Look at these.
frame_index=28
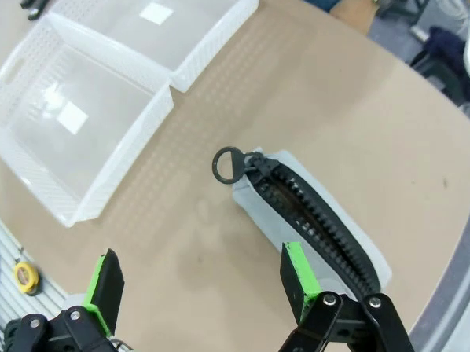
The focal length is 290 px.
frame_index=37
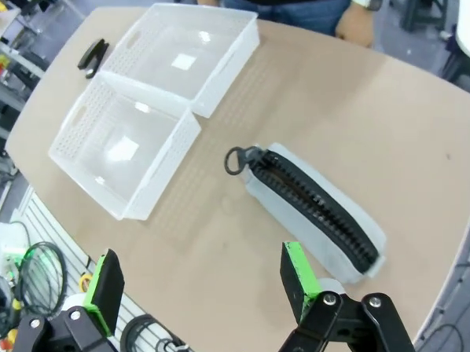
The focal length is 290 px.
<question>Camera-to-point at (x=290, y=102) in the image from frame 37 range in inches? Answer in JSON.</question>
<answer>{"answer_in": 19.2}</answer>
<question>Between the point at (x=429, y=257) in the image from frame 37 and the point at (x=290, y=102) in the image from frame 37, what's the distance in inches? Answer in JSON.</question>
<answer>{"answer_in": 13.4}</answer>
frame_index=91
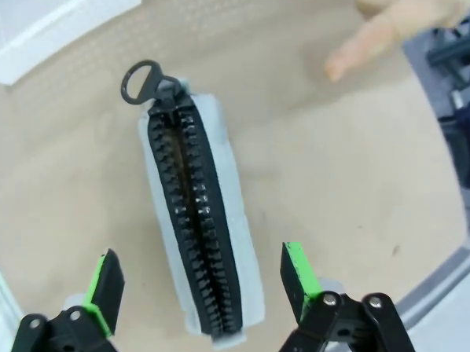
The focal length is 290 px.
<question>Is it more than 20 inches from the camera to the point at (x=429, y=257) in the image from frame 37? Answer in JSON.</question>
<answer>{"answer": false}</answer>
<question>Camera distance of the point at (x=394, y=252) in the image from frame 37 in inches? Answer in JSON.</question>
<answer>{"answer_in": 14.0}</answer>
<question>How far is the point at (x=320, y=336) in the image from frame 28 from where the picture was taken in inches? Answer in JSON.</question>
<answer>{"answer_in": 3.1}</answer>
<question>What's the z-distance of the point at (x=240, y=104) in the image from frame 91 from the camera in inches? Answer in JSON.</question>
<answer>{"answer_in": 10.5}</answer>
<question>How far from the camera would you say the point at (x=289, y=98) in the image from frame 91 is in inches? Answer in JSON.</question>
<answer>{"answer_in": 10.5}</answer>
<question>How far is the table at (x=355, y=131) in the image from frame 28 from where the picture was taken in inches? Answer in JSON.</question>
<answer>{"answer_in": 13.7}</answer>
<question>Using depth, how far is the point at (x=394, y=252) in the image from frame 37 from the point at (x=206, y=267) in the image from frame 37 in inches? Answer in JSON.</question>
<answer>{"answer_in": 11.4}</answer>
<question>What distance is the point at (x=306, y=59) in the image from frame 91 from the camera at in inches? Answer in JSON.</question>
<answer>{"answer_in": 10.3}</answer>
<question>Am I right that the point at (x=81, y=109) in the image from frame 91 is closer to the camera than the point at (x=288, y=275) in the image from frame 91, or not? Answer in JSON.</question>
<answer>{"answer": false}</answer>
